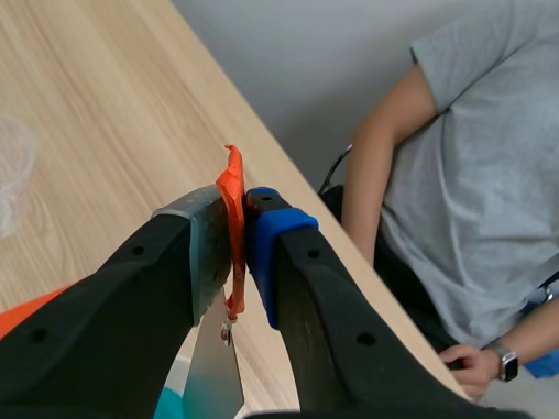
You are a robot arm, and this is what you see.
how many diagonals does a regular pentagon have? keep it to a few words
five diagonals
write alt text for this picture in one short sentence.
a gripper pinches a thin orange strip above a wooden table while a person in a grey t-shirt sits nearby.
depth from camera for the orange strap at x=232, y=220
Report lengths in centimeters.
Roughly 11.9 cm.
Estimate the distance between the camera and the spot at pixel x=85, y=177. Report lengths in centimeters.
Roughly 43.6 cm.
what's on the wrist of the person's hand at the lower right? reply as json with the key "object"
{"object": "smartwatch"}
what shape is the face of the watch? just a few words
a rounded rectangle
